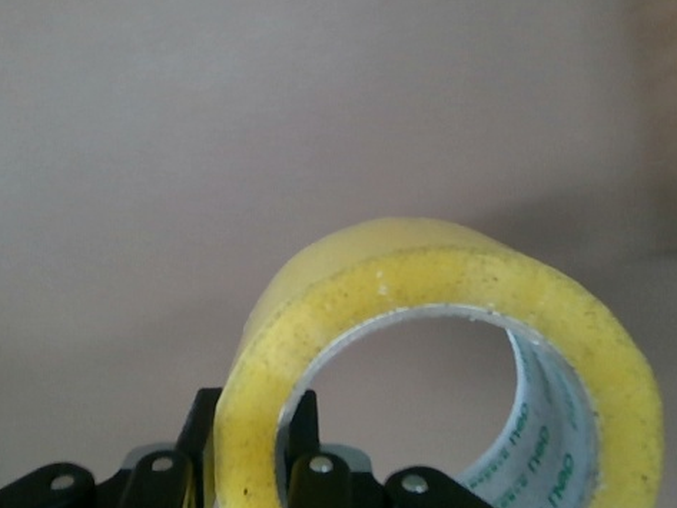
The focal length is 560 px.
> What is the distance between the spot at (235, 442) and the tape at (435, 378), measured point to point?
10.6 in
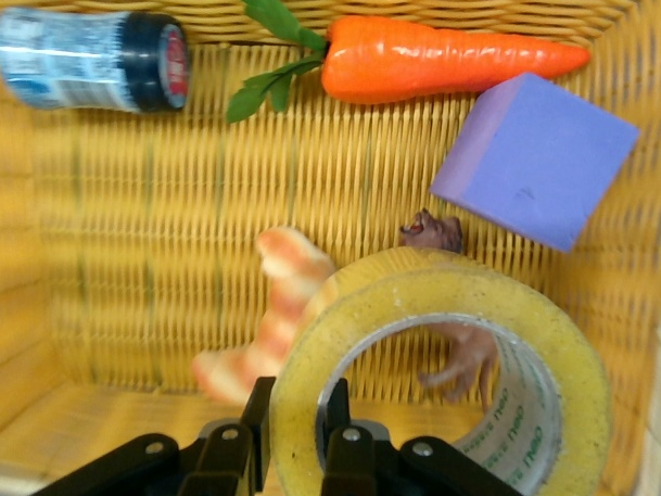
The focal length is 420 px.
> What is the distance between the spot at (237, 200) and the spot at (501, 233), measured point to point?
6.3 in
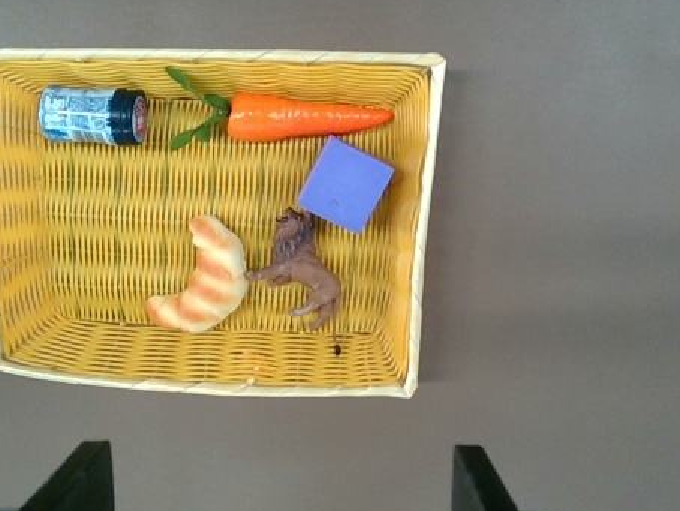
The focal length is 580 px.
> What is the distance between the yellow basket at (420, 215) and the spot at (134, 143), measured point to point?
9.9 in
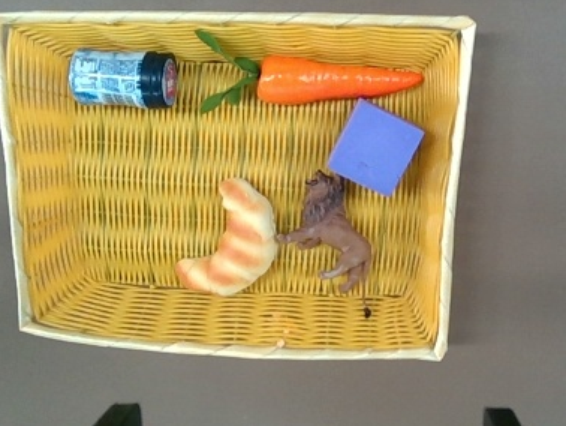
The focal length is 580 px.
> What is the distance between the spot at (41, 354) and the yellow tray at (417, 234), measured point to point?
15.9 in
